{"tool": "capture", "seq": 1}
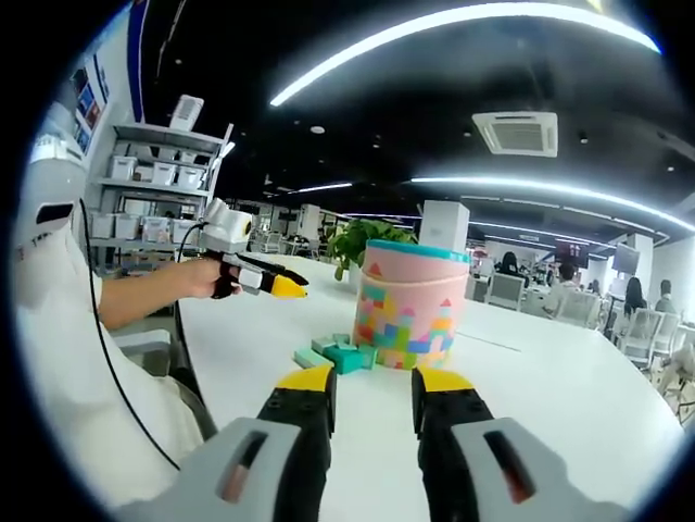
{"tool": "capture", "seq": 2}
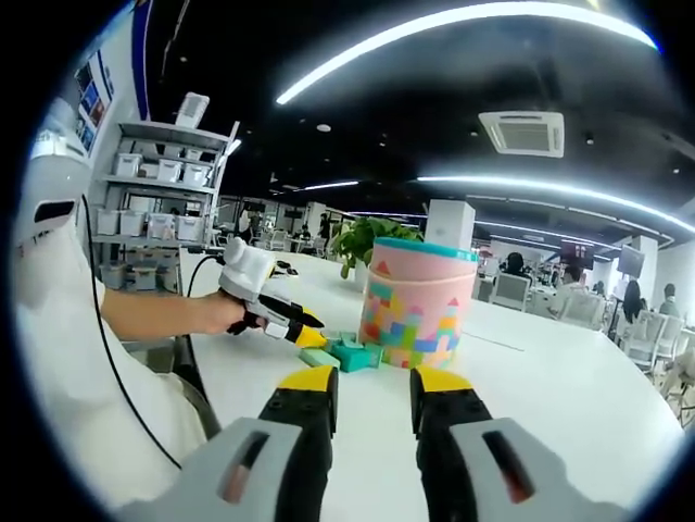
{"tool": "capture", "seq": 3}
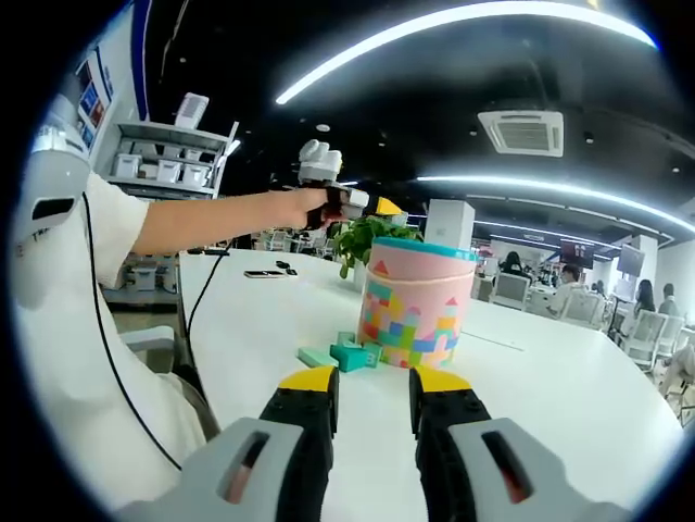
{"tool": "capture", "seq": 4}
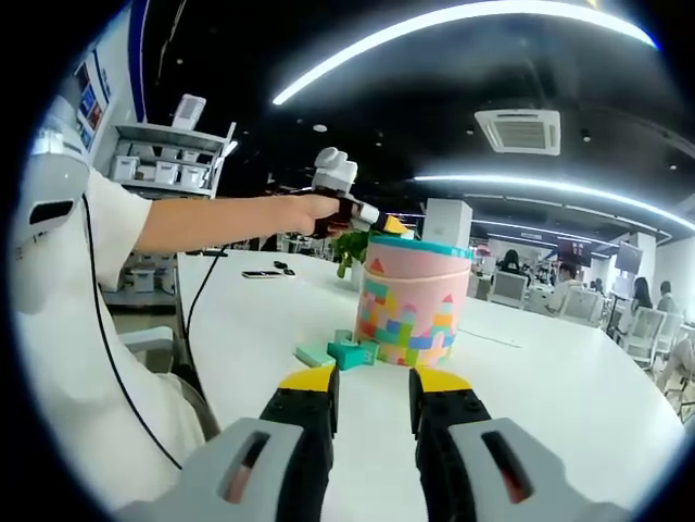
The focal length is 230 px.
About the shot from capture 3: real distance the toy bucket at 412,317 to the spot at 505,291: 259 centimetres.
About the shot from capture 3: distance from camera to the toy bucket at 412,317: 34 centimetres.
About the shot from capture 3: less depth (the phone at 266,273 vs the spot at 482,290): The phone at 266,273.
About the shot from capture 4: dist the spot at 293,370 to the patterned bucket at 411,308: 20 centimetres.
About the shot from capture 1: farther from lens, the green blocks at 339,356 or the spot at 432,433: The green blocks at 339,356.
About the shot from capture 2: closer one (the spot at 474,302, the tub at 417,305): The tub at 417,305.
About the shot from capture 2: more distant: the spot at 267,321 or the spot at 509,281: The spot at 509,281.
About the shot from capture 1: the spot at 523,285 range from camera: 219 centimetres.
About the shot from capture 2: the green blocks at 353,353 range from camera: 31 centimetres.
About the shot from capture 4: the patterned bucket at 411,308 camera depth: 34 centimetres.
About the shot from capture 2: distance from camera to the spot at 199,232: 190 centimetres.
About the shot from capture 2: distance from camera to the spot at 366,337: 39 centimetres.
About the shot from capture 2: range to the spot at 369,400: 25 centimetres.
